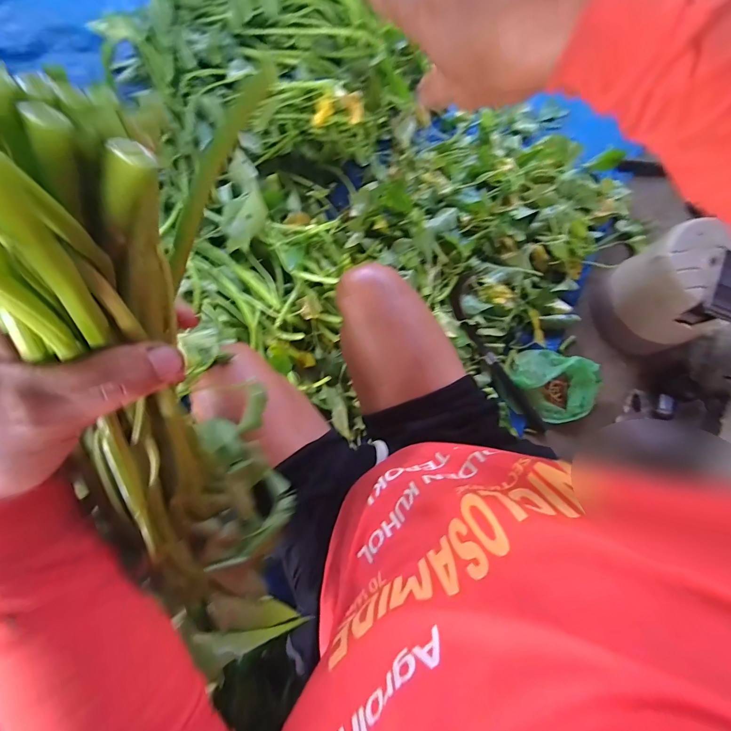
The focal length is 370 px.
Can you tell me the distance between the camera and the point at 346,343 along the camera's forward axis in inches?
22.40

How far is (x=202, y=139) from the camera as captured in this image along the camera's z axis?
907 mm

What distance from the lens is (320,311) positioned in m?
0.827

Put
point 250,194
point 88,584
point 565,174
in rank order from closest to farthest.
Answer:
point 88,584 < point 250,194 < point 565,174

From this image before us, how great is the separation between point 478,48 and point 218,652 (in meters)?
0.493

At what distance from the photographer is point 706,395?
90.2 centimetres

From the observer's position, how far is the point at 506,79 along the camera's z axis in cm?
21.4

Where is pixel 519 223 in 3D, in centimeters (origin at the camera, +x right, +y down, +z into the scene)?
(41.2, -38.1, 99.3)

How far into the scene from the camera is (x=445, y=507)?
12.64 inches

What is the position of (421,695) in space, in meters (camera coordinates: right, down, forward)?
(0.030, 0.177, 0.199)

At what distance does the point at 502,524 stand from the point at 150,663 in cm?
26.5

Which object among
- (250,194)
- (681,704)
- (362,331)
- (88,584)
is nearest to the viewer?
(681,704)

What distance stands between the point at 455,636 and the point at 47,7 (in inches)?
77.30

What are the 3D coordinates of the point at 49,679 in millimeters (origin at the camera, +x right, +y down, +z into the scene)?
(-182, 180, 213)

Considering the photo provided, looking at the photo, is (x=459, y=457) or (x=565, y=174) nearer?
(x=459, y=457)

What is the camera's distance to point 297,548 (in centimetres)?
49.0

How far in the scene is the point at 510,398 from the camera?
36.20 inches

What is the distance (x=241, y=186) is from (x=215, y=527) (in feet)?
2.773

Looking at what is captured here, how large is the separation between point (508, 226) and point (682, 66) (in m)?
0.783

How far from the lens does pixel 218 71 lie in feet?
2.932

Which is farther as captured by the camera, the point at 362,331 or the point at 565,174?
the point at 565,174

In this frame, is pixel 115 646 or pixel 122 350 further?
pixel 115 646

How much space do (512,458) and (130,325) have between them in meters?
0.299
